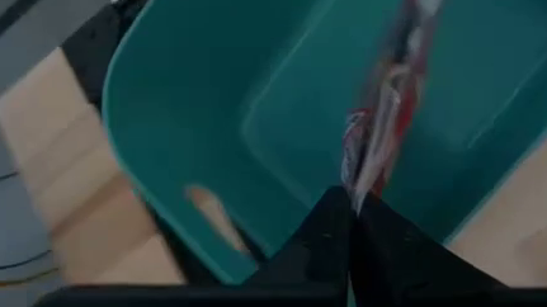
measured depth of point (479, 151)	25.2cm
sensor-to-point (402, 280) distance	6.0cm
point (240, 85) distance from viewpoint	28.9cm
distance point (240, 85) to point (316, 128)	6.1cm
